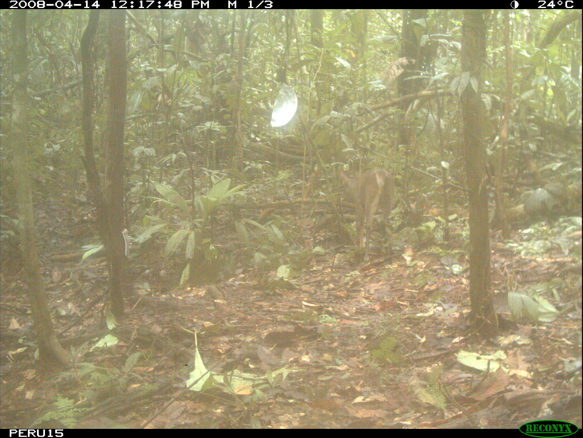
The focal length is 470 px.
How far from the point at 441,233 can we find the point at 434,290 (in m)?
0.61

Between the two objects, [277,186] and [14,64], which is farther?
[277,186]

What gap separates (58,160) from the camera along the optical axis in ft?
10.3

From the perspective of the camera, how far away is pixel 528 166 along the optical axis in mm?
1884

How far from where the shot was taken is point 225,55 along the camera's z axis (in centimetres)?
297

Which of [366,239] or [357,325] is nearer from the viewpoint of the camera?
[357,325]

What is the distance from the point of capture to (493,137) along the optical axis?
88.1 inches

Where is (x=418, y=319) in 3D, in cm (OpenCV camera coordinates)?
(65, 51, 239)

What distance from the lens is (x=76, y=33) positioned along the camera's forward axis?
2.42m

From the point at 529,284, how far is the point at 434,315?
0.76m

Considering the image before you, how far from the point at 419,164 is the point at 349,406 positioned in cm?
208

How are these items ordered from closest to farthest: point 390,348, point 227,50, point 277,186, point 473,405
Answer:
point 473,405 → point 390,348 → point 227,50 → point 277,186

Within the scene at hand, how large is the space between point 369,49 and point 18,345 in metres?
2.78

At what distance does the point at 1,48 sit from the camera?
251cm

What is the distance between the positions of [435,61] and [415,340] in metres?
1.66

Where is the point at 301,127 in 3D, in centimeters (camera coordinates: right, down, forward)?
(6, -62, 320)

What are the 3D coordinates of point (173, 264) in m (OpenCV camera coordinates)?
(-0.76, 0.29, 3.03)

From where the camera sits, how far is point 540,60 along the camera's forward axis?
187 cm

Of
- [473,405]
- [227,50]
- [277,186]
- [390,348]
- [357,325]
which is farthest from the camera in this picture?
[277,186]

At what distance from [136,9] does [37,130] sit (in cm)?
151

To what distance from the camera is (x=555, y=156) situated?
155 centimetres

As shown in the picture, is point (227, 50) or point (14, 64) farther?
point (227, 50)

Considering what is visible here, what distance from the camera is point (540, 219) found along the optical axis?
1621 millimetres
